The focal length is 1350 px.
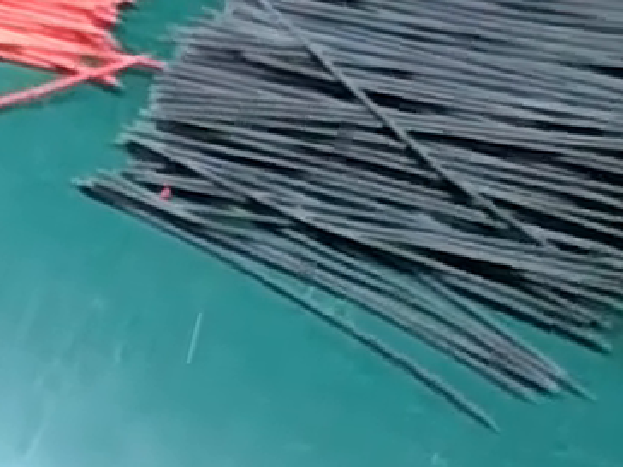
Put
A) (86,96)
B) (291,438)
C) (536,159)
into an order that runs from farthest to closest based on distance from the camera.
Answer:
(86,96), (536,159), (291,438)

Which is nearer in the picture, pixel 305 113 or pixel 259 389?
pixel 259 389

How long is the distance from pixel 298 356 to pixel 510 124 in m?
0.073

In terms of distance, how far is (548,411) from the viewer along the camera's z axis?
0.264 m

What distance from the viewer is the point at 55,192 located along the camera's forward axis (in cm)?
31.2

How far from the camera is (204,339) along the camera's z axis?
28.1cm

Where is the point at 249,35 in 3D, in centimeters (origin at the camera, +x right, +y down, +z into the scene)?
(-1.5, -4.8, 32.8)

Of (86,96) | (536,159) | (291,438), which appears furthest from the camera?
(86,96)

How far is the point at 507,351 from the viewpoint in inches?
10.76

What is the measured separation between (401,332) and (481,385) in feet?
0.069

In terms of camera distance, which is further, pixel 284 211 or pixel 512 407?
pixel 284 211

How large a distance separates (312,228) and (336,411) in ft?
0.156

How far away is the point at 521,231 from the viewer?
28.9 centimetres

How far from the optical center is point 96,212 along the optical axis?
1.014ft

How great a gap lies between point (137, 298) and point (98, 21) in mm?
91

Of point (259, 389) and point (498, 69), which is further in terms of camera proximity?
point (498, 69)

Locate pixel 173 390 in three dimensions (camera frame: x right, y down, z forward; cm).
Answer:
(-2.8, 3.2, 27.4)

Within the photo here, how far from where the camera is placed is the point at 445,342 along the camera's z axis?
276mm

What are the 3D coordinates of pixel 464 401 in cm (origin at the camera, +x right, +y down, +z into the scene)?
(3.1, 3.3, 26.7)

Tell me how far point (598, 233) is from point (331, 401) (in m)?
0.069

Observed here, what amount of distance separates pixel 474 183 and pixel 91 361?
0.300ft

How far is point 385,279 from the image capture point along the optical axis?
0.288m

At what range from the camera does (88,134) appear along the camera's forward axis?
0.324 meters
